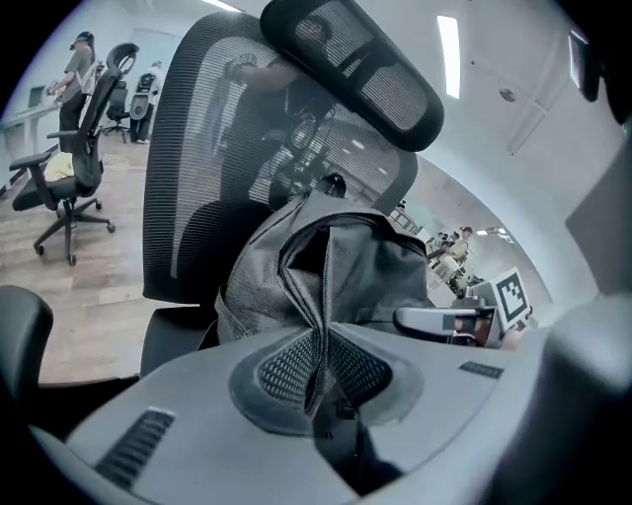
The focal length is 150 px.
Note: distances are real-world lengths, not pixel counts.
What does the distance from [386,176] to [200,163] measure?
354 mm

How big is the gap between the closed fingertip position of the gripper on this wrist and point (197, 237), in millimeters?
235

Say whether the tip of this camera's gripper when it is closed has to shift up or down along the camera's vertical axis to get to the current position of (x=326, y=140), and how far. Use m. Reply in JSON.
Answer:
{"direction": "up", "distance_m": 0.242}

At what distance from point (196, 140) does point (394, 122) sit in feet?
1.122

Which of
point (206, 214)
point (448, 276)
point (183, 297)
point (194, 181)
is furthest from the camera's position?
point (448, 276)

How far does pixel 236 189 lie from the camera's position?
19.8cm

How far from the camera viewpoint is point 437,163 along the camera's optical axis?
89.77 inches

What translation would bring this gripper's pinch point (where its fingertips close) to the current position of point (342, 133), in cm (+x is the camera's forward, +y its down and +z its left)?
(11.1, -26.2, -3.6)

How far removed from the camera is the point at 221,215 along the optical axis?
206 millimetres

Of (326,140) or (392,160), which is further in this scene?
(392,160)

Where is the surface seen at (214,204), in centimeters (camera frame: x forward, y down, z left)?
(19.3, -7.1, 15.4)

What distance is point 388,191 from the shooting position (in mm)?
329

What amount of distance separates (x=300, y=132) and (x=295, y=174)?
0.219 ft

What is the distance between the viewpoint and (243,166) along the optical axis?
186 millimetres

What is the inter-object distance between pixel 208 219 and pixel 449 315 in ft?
1.149

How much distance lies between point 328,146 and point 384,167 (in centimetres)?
14.6

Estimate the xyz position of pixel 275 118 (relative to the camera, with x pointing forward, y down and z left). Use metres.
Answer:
(0.168, -0.192, 0.061)

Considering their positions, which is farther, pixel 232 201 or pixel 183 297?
pixel 183 297

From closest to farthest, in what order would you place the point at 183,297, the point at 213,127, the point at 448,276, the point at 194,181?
the point at 213,127
the point at 194,181
the point at 183,297
the point at 448,276

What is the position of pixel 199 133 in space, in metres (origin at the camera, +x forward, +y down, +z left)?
(0.133, -0.155, 0.153)

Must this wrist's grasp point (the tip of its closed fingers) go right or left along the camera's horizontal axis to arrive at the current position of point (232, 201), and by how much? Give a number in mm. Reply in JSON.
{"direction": "left", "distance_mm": 137}

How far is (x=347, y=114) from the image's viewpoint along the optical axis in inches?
8.08

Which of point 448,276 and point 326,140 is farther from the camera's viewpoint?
point 448,276

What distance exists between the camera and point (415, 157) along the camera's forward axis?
0.990 ft

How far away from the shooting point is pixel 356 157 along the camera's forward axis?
25.5 cm

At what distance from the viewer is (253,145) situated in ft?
0.579

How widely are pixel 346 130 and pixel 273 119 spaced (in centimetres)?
12.9
